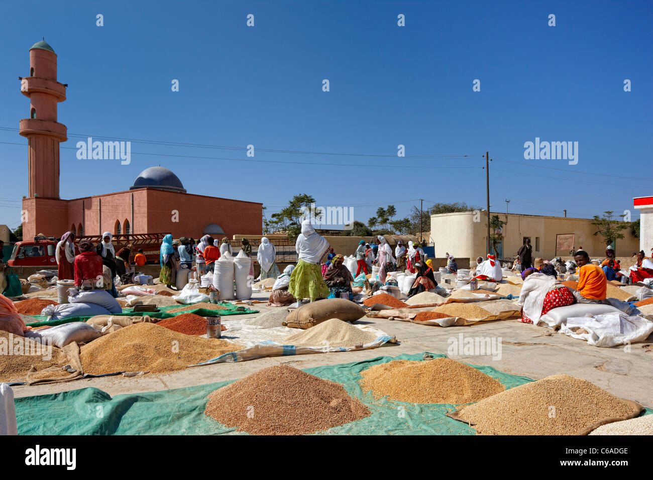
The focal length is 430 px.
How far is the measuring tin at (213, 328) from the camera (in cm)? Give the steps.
Edge pixels: (213, 316), (213, 338)
Physical span ≈ 28.4 cm
Span in pixels = 338 − 316 = 22 px
Depth = focal length × physical span ÷ span in pixels = 430 × 28.4 ÷ 22 = 555.1 cm
